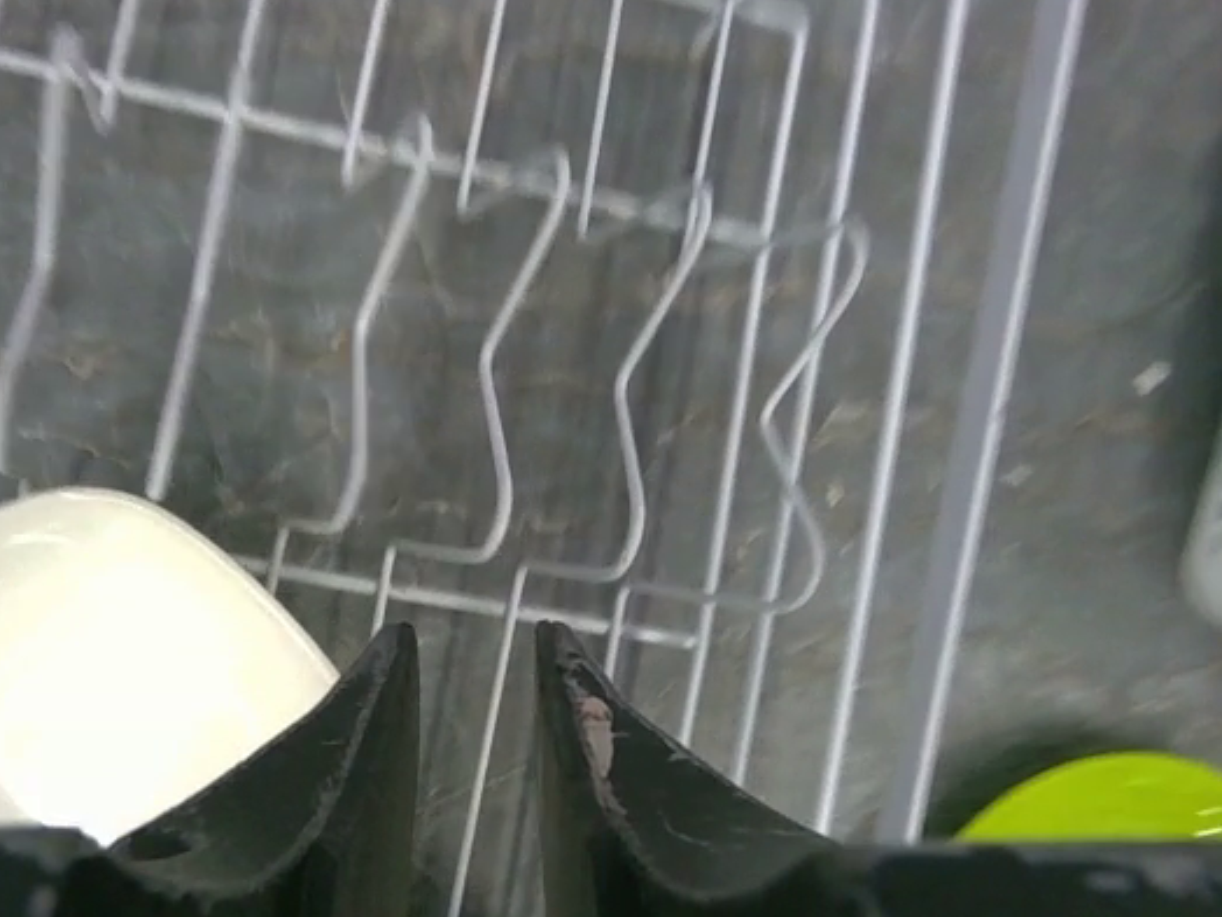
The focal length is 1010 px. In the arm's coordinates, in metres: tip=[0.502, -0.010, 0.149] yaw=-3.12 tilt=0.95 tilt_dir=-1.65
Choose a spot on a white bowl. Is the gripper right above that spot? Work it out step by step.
White bowl: at (75, 666)
Going straight down, the gripper lands at: (411, 614)
Error right in the image ≈ -0.081 m
Error up in the image ≈ -0.010 m
Image right, in the arm's axes = (cos(yaw), sin(yaw)) = (cos(-3.12), sin(-3.12)) = (-1.000, -0.022)
Image up, in the arm's axes = (-sin(yaw), cos(yaw)) = (0.022, -1.000)
Move = error right × image right + error up × image up = -0.081 × (-1.000, -0.022) + (-0.010) × (0.022, -1.000) = (0.081, 0.012) m
Target = tip + move = (0.502, -0.010) + (0.081, 0.012) = (0.583, 0.002) m
Length of the move = √(0.081² + 0.012²) = 0.082 m
Lined up (within 0.02 m)? 0.082 ≥ 0.02, so no
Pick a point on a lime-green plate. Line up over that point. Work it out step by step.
Lime-green plate: at (1120, 794)
Going straight down, the gripper lands at: (411, 614)
Error right in the image ≈ 0.204 m
Error up in the image ≈ -0.054 m
Image right, in the arm's axes = (cos(yaw), sin(yaw)) = (cos(-3.12), sin(-3.12)) = (-1.000, -0.022)
Image up, in the arm's axes = (-sin(yaw), cos(yaw)) = (0.022, -1.000)
Move = error right × image right + error up × image up = 0.204 × (-1.000, -0.022) + (-0.054) × (0.022, -1.000) = (-0.205, 0.050) m
Target = tip + move = (0.502, -0.010) + (-0.205, 0.050) = (0.297, 0.040) m
Length of the move = √((-0.205)² + 0.050²) = 0.211 m
Lined up before the move (within 0.02 m)? 0.211 ≥ 0.02, so no
